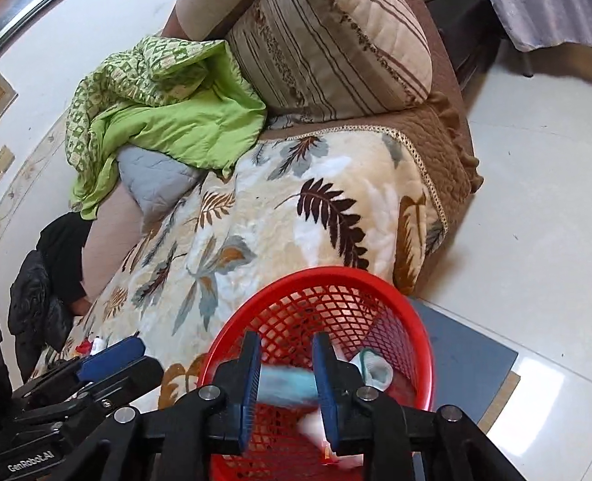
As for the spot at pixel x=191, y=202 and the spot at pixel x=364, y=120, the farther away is the spot at pixel x=191, y=202.
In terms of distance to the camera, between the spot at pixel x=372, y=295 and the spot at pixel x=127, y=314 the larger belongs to the spot at pixel x=127, y=314.
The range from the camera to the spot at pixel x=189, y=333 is 30.2 centimeters.
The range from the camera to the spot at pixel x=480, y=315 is 47.8 centimeters.
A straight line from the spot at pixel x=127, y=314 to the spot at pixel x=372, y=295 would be 45.6 centimeters long.
